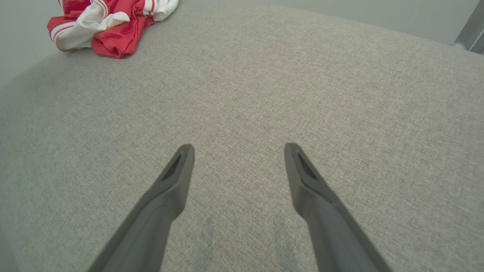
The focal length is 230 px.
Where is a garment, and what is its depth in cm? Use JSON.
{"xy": [109, 13], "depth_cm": 32.9}
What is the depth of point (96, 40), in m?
0.327
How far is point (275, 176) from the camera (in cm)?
17.6
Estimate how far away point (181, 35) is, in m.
0.340
